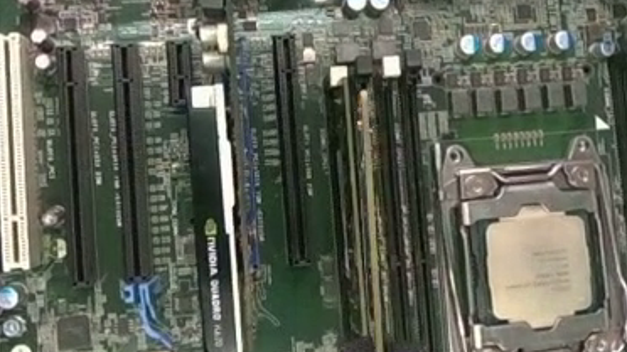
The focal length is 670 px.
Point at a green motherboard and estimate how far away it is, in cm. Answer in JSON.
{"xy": [83, 349], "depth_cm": 24.9}
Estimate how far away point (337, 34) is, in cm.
27.2
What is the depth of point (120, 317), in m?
0.252
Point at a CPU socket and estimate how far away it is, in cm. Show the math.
Pixel: (533, 282)
Edges: (440, 274), (617, 252)
Span in the image = sqrt((617 - 440)**2 + (274 - 252)**2) = 178 px
Actual span ~ 7.6 cm
Depth = focal length * actual span / span in the image = 670 * 7.6 / 178 = 28.6 cm
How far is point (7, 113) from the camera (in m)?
0.240
